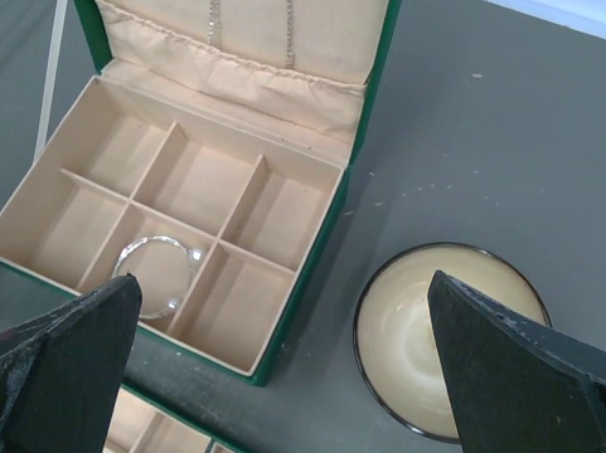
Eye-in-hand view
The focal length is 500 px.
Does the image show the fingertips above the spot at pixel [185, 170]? Nope.
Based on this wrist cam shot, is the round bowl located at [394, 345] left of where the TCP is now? Nope.
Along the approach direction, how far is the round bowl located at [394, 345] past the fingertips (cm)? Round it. 8
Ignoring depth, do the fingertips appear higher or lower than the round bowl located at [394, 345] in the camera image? Higher.
